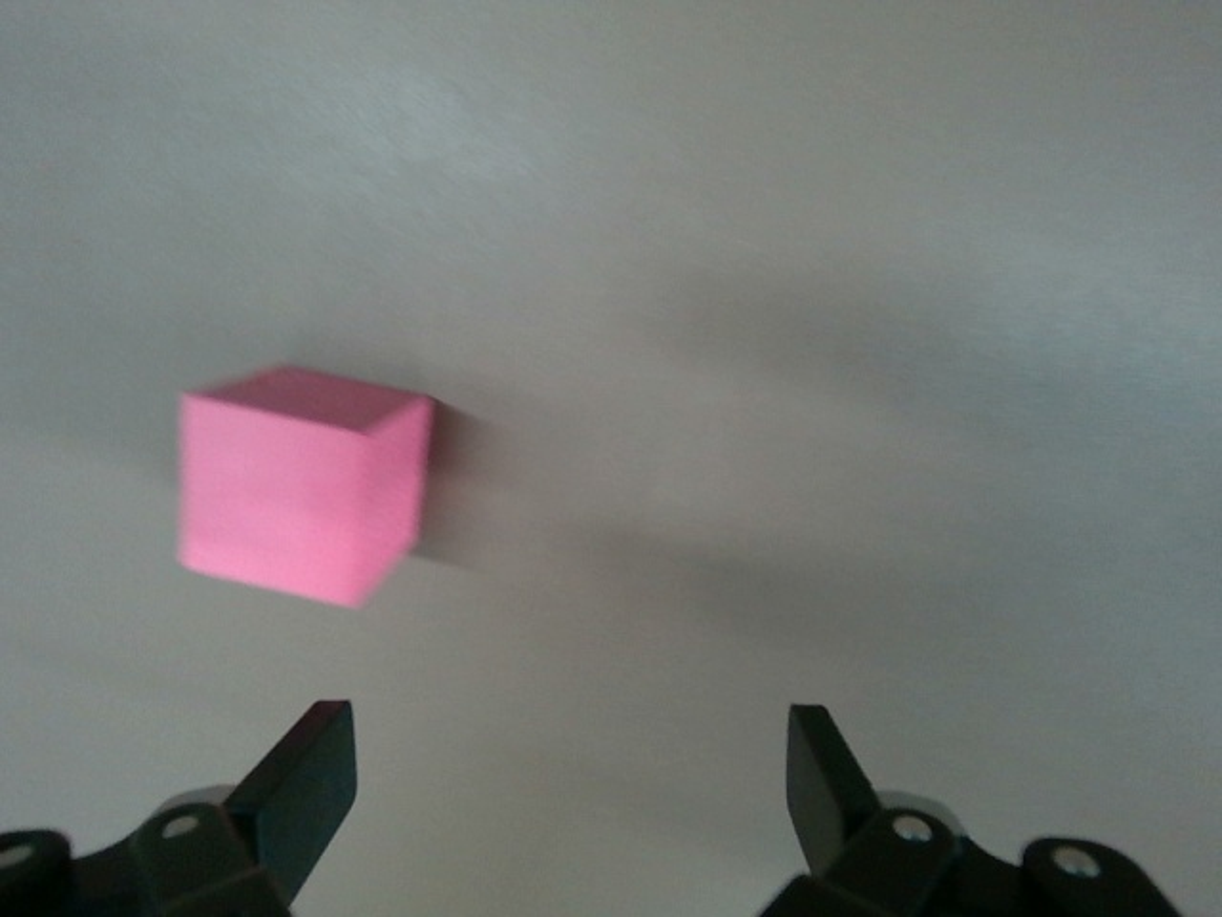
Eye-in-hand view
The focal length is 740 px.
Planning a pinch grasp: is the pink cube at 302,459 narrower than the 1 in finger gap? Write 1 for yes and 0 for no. 0
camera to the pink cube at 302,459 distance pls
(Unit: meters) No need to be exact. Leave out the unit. 0.23
